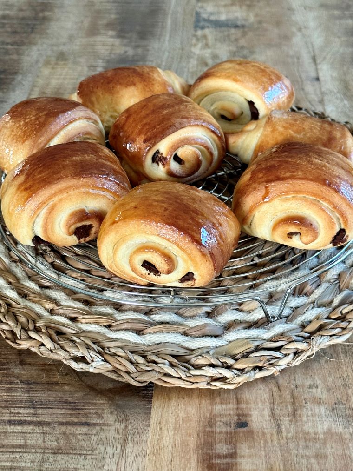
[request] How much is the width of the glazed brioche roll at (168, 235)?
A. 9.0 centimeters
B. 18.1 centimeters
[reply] A
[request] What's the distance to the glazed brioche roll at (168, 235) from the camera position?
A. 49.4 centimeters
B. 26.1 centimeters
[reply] A
